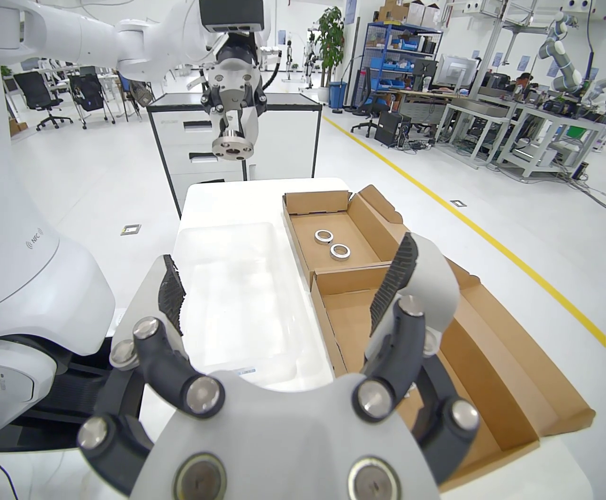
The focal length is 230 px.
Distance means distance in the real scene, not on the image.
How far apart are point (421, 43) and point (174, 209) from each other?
605.7 centimetres

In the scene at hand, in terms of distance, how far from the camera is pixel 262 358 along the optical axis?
37.6 cm

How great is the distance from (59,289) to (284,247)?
0.42 metres

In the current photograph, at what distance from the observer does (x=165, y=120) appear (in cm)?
94.8

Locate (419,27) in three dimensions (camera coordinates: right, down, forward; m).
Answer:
(2.519, -4.164, 4.142)

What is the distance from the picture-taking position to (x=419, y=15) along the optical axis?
13.152 feet

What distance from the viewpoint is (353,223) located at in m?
0.69

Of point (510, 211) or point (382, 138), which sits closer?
point (510, 211)

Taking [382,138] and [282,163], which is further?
[382,138]

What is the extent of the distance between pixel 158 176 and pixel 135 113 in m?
2.87

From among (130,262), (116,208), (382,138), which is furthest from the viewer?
(382,138)

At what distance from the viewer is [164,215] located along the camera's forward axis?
1779 mm

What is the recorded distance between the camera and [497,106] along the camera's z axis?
3.26m

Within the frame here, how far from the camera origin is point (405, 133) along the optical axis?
3.49m

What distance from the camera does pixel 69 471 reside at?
31.3 cm

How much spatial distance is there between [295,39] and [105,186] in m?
5.26

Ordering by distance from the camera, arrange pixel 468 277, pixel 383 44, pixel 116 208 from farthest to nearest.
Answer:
pixel 383 44
pixel 116 208
pixel 468 277

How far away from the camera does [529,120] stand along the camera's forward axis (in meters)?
2.92

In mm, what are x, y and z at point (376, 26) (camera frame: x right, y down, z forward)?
(1770, -4443, 4470)

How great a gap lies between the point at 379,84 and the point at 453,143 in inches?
75.00

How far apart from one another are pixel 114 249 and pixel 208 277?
1376 mm

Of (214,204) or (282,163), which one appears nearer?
(214,204)

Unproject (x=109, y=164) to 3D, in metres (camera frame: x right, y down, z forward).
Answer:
(-2.012, -0.837, 2.486)
